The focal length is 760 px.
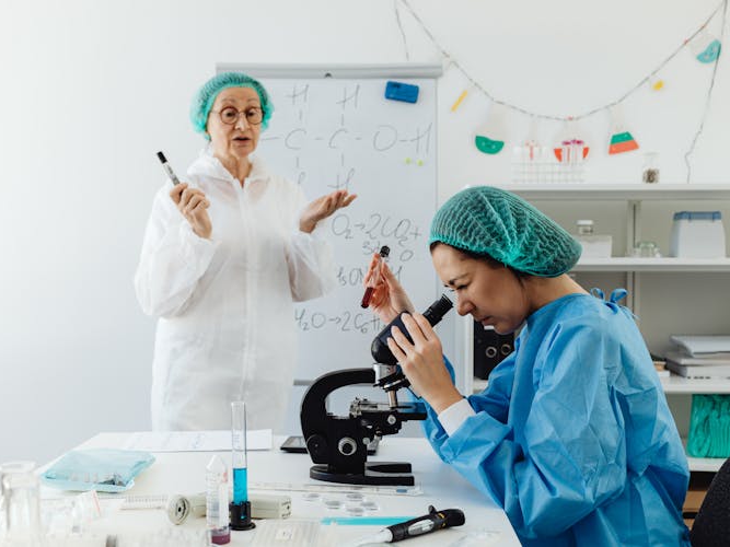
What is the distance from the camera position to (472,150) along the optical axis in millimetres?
3122

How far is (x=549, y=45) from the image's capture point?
3105mm

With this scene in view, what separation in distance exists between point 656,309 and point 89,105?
2.49m

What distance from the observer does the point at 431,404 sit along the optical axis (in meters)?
1.35

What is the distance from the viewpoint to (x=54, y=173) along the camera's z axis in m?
3.18

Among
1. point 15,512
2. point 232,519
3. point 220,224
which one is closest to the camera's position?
point 15,512

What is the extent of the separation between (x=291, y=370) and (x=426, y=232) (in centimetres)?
84

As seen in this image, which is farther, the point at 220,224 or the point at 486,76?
the point at 486,76

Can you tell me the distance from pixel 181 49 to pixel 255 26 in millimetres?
321

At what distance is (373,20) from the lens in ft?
10.2

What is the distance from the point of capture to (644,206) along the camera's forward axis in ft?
10.3

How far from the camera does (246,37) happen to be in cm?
313

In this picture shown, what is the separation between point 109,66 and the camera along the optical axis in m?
3.15

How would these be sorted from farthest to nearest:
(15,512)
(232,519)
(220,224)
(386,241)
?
(386,241) > (220,224) > (232,519) > (15,512)

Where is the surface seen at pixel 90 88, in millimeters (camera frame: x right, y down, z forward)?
(-1139, -769, 3164)

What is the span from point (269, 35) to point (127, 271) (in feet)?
3.75

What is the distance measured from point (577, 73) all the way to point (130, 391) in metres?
2.28

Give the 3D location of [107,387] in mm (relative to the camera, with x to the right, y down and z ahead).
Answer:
(-1088, 484, 3226)

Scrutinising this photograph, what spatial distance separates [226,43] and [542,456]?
2441mm

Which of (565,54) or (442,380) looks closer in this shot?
(442,380)

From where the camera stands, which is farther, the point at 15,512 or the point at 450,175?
the point at 450,175

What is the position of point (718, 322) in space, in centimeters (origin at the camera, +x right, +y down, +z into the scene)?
(146, 20, 312)

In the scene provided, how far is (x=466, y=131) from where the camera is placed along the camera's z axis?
3.12m
